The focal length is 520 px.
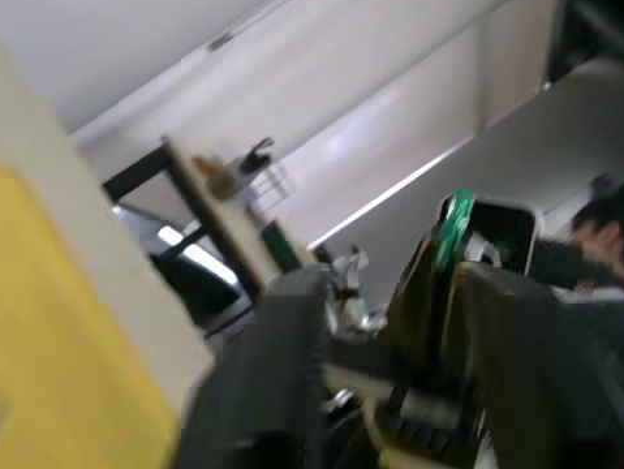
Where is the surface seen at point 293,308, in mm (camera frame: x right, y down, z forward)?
(-3, 11, 76)

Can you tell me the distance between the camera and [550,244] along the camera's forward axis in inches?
8.08

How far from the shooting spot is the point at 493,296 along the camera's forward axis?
3.26 inches

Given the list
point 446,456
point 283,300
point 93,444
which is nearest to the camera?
point 283,300

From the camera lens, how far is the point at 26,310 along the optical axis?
1.367 ft

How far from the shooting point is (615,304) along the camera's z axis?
199 mm

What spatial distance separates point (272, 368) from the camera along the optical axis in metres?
0.06

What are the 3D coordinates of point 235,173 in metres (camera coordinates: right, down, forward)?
(-0.202, -0.162, 1.391)

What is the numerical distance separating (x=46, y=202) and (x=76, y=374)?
0.27 m

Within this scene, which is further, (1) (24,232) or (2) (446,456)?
(1) (24,232)

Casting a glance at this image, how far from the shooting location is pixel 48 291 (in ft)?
1.52

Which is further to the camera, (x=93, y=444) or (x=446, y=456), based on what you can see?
(x=93, y=444)

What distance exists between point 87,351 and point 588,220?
96.6 cm

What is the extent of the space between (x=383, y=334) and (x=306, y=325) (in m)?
0.09

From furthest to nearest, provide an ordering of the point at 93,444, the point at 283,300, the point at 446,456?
the point at 93,444 → the point at 446,456 → the point at 283,300

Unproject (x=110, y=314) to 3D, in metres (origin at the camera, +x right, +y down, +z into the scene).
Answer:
(-0.201, 0.080, 0.526)

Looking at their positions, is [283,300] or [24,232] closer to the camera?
[283,300]

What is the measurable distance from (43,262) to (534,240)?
440 millimetres

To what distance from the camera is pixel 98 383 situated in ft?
1.43

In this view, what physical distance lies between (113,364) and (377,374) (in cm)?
38.3

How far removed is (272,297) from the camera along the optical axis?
0.268 feet

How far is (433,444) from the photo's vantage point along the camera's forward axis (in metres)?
0.16

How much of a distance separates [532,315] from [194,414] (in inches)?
1.90
